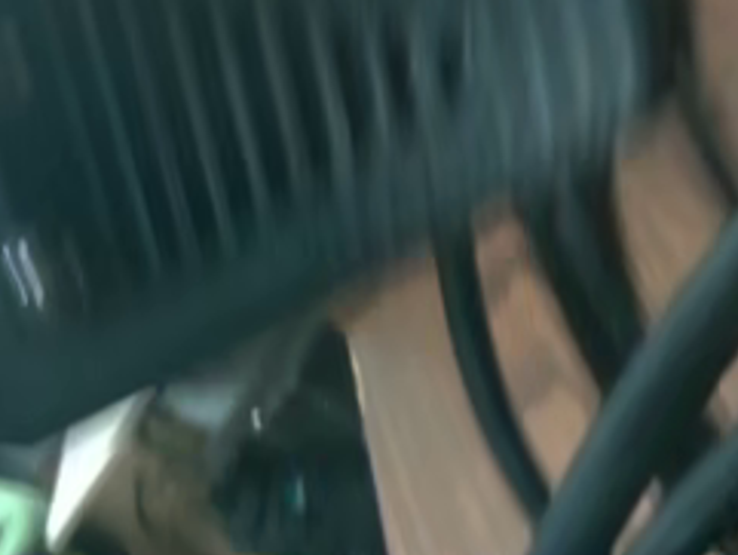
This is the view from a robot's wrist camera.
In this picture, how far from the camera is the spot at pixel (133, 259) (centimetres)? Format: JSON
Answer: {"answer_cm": 9.4}
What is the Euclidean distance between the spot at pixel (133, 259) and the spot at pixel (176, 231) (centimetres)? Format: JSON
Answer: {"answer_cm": 0.5}
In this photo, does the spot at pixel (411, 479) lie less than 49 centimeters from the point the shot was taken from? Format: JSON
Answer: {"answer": false}
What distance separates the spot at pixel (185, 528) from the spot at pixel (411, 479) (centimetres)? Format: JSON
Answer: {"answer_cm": 221.3}
